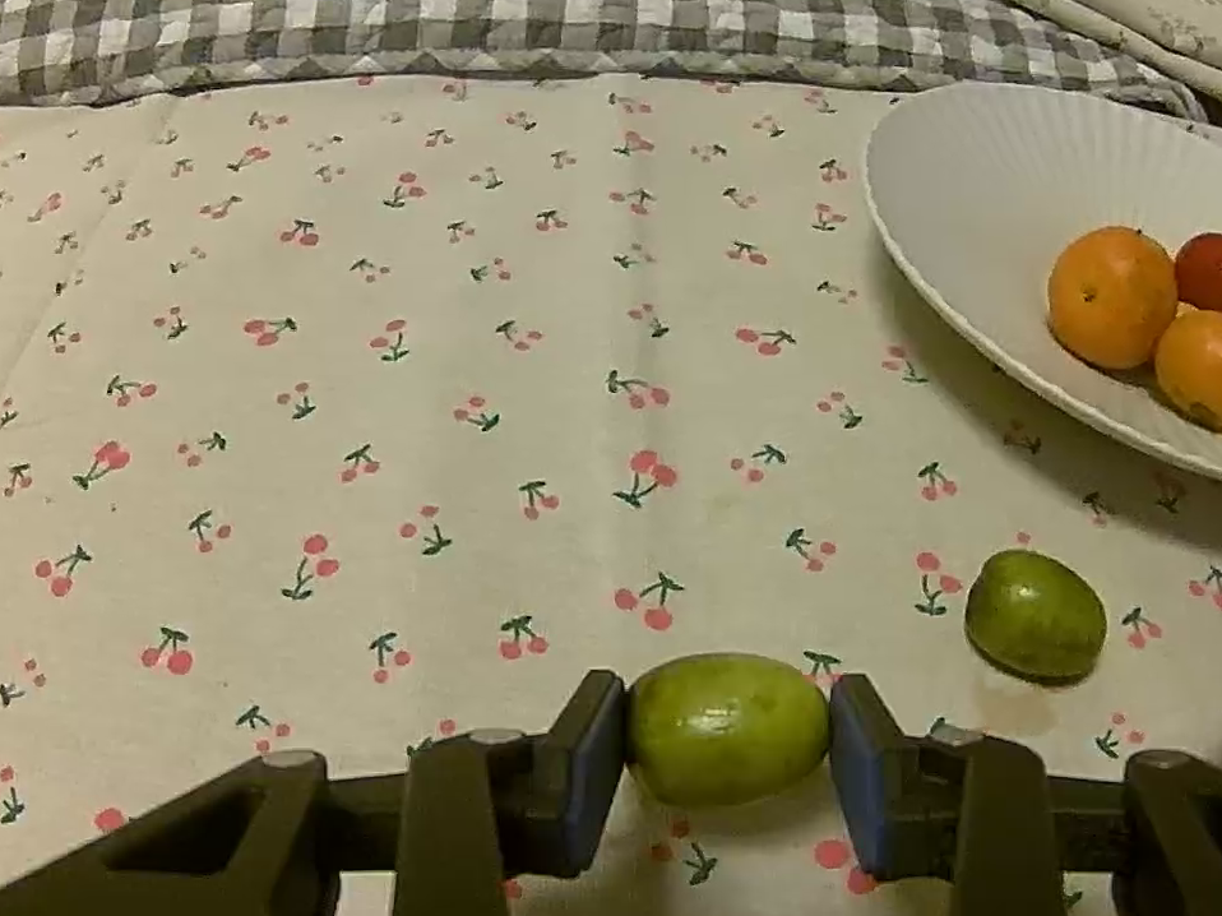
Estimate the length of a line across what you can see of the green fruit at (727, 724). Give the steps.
Actual size ≈ 2.3 cm
Edges: (727, 653), (727, 804)
Size in the image = 804 − 653 = 151 px
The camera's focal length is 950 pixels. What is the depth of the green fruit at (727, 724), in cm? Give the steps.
Depth = focal length × actual size ÷ size in the image = 950 × 2.3 ÷ 151 = 14.5 cm
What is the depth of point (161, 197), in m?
0.300
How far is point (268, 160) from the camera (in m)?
0.320
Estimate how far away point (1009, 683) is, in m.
0.214
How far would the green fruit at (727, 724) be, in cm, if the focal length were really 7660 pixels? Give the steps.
Depth = focal length × actual size ÷ size in the image = 7660 × 2.3 ÷ 151 = 116.7 cm
